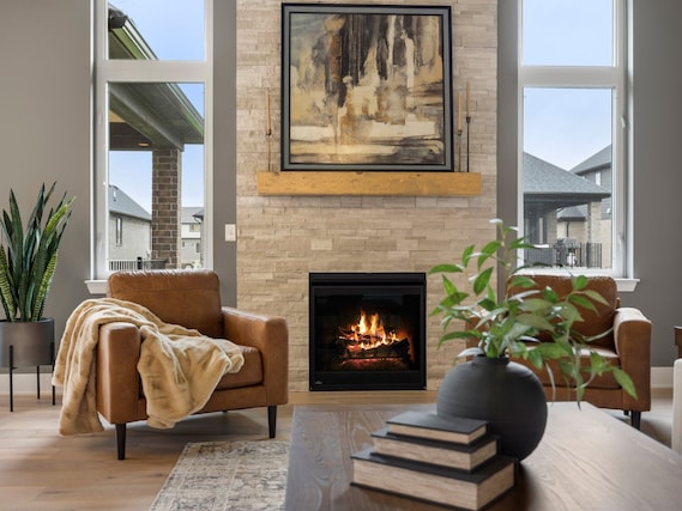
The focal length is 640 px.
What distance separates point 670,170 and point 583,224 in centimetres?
69

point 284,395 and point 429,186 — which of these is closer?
point 284,395

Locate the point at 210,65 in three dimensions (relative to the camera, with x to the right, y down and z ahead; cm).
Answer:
(-89, -130, 440)

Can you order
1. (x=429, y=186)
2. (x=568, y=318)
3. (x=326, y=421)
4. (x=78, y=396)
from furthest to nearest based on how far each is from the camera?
(x=429, y=186) > (x=78, y=396) > (x=326, y=421) > (x=568, y=318)

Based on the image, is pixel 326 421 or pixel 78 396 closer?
pixel 326 421

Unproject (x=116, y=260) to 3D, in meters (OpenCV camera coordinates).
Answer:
(-1.55, 0.03, 4.47)

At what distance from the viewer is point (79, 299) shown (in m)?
4.31

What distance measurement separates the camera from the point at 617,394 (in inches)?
121

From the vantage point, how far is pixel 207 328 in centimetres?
362

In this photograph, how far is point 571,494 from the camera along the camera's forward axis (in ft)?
4.62

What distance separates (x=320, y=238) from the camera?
4.32m

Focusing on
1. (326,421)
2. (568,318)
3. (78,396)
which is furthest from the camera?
(78,396)

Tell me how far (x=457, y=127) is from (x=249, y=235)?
1579 mm

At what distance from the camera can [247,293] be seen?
4.31m

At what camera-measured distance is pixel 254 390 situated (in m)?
3.10

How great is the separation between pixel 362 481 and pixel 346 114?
3.22 m

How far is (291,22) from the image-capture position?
4313 millimetres

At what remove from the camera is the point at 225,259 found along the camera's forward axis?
437cm

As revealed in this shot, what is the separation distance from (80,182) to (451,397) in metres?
3.49

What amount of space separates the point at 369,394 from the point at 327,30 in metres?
2.43

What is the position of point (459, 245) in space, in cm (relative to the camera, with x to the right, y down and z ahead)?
(80, -7, 436)

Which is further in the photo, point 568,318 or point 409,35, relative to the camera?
point 409,35

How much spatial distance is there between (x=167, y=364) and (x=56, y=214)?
64.5 inches
